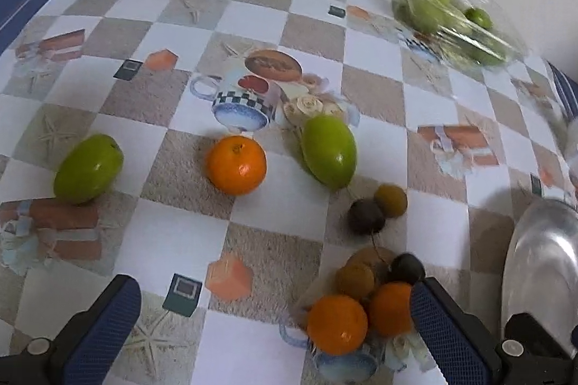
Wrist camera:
Q: In a mirror-image copy of this picture, where would the green fruit at x=92, y=166 be relative to the orange at x=235, y=164: right or left?
A: Right.
Q: In the camera's view, which way would the orange at x=235, y=164 need to slide to line up with the green fruit at x=92, y=166: right or left?
A: Left.
